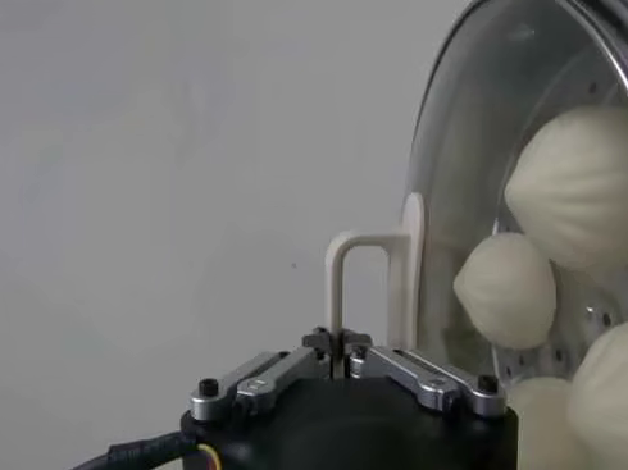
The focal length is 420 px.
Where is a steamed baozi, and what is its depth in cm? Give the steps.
Location: (504, 282)
Edges: (472, 252), (548, 332)
Apparent size = √((548 - 472)² + (332 - 252)²) = 110 px
True size ≈ 6.6 cm
Depth = focal length · true size / apparent size = 420 · 6.6 / 110 = 25.2 cm
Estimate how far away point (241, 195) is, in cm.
54.9
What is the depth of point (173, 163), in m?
0.551
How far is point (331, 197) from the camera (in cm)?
54.8
